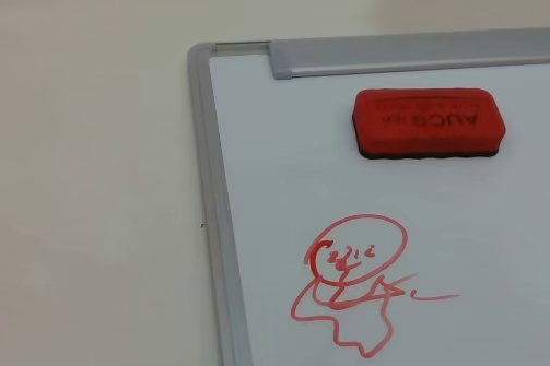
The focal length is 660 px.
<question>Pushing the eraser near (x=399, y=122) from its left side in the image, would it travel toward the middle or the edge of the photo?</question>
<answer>the edge</answer>
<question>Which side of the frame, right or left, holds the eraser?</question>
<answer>right</answer>
